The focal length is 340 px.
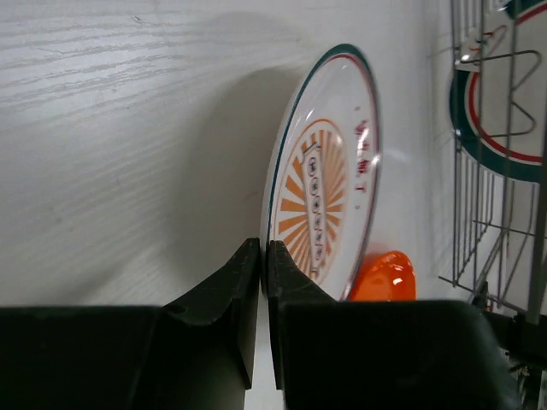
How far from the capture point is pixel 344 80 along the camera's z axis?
0.759ft

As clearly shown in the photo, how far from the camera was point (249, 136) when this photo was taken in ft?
0.598

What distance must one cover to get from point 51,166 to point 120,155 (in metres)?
0.025

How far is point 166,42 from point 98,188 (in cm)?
6.9

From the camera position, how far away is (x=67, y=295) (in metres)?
0.127

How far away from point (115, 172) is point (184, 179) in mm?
31

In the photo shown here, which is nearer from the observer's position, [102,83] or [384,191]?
[102,83]

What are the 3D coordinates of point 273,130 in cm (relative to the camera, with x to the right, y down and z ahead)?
(-0.1, -4.6, 19.4)

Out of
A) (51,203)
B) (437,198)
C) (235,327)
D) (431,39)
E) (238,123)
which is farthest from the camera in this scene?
(437,198)

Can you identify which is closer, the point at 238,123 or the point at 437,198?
the point at 238,123

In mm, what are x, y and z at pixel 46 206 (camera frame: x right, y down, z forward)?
(-82, -1, 119)

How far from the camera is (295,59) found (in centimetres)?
20.2

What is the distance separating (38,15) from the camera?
0.110m

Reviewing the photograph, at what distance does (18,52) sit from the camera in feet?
0.353

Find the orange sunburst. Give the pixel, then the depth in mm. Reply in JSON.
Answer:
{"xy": [329, 205], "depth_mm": 249}

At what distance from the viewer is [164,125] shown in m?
0.147

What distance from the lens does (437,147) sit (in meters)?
0.397

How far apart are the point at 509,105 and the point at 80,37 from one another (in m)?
0.393
